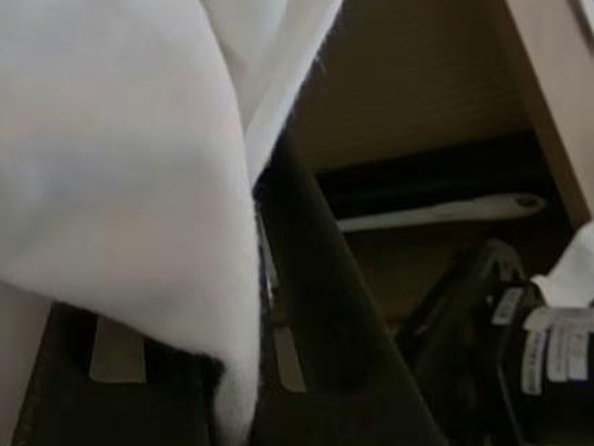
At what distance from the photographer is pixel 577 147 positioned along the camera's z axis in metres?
0.794

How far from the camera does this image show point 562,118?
777 mm

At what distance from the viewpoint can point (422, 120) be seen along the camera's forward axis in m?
0.940

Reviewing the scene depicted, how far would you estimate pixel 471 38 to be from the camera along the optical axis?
33.25 inches

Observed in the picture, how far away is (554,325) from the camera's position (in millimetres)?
600

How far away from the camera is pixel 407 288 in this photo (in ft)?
3.224

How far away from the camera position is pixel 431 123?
3.085ft
